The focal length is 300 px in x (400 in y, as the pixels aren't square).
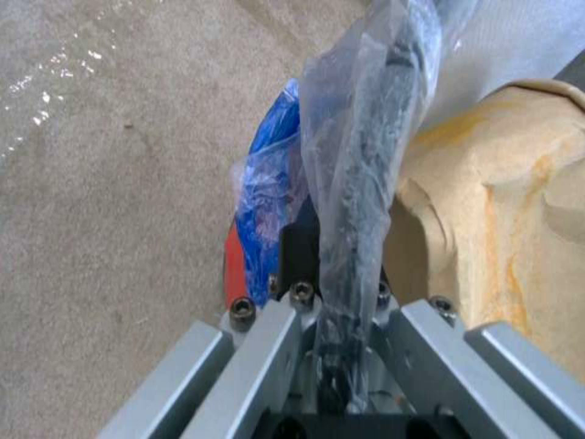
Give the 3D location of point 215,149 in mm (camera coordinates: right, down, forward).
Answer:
(-110, -75, 425)

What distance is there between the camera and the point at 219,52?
1.604 ft

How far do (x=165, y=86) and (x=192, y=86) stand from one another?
0.04 metres

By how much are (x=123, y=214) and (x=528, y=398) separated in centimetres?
36.6

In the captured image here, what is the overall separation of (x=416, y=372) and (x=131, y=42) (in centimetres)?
47.6

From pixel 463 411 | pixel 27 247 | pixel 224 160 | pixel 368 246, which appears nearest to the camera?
pixel 463 411

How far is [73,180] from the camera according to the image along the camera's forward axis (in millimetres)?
324

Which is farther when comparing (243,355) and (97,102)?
(97,102)

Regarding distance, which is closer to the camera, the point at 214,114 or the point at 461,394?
the point at 461,394

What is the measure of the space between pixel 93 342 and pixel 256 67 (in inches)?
15.52

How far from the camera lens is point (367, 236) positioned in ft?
0.29

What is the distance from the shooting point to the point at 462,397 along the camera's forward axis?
0.06 meters

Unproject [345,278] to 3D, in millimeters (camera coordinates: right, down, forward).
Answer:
(16, 13, 87)

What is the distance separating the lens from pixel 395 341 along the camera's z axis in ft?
0.29

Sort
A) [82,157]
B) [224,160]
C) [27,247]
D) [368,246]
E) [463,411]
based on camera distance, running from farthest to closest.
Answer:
[224,160] → [82,157] → [27,247] → [368,246] → [463,411]

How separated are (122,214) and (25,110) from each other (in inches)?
5.28

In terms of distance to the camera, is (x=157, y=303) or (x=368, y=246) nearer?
(x=368, y=246)

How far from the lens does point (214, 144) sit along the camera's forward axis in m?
0.43

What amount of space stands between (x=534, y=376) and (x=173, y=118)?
0.42 m

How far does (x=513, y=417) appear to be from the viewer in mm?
57

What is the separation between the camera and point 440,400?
0.07 metres

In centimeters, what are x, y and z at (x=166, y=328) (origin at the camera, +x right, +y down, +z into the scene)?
(-13.9, 9.0, 32.6)

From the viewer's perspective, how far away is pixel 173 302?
335 mm
